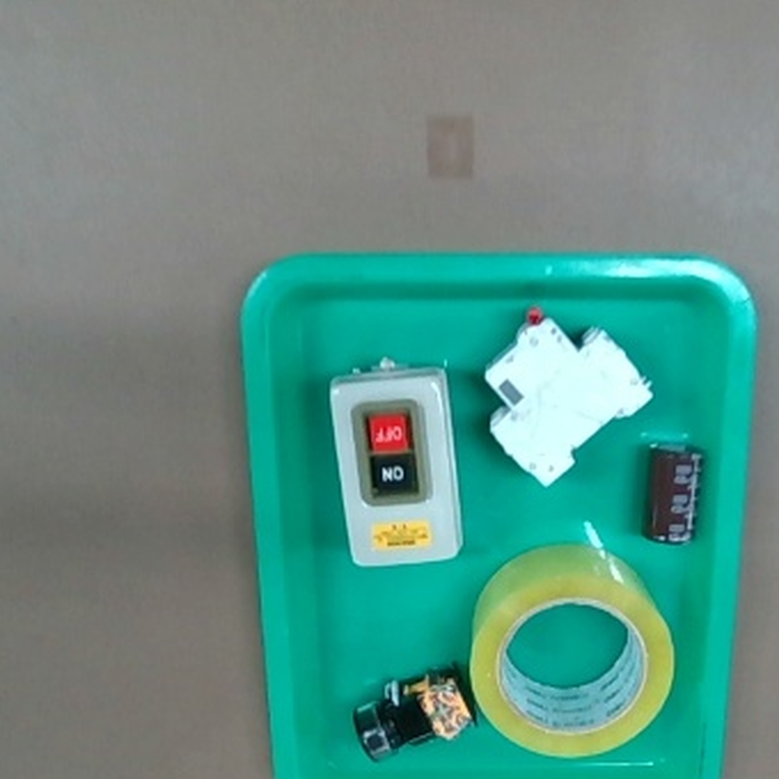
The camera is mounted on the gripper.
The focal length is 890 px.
Query: Comparing the green tray seen at (347, 626) with the tape, which is smaller in real life?
A. the green tray
B. the tape
Result: B. the tape
Query: So if the tape seen at (571, 722) were to go to where the green tray seen at (347, 626) is, what's that move in the camera's left/right, up/down and forward/back?
A. right by 0.13 m, up by 0.05 m and forward by 0.02 m
B. left by 0.13 m, up by 0.05 m and forward by 0.02 m
C. right by 0.13 m, down by 0.05 m and forward by 0.02 m
D. left by 0.13 m, down by 0.05 m and forward by 0.02 m
Result: B. left by 0.13 m, up by 0.05 m and forward by 0.02 m
